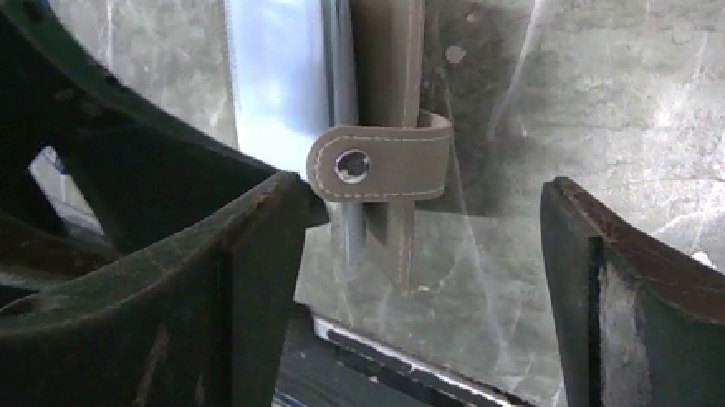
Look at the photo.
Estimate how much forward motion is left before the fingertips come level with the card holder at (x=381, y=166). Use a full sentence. Measured along the approach axis, the fingertips are short of the card holder at (x=381, y=166) by 24 millimetres.
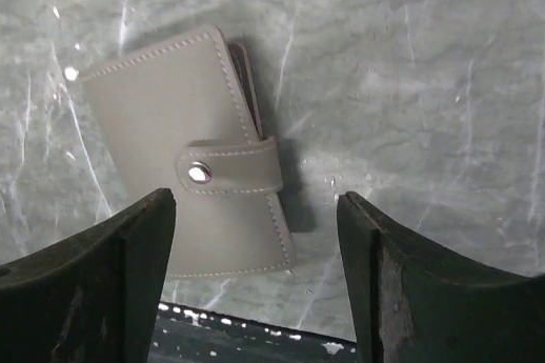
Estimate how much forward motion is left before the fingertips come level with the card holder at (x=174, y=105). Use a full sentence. Measured along the approach axis, the fingertips are short of the card holder at (x=174, y=105) by 37 millimetres.
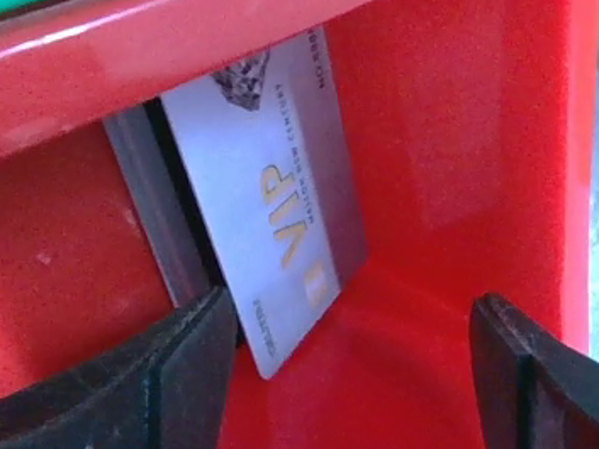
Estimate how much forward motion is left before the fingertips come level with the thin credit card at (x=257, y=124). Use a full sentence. Measured along the approach axis, the fingertips are short of the thin credit card at (x=257, y=124) by 35 millimetres.
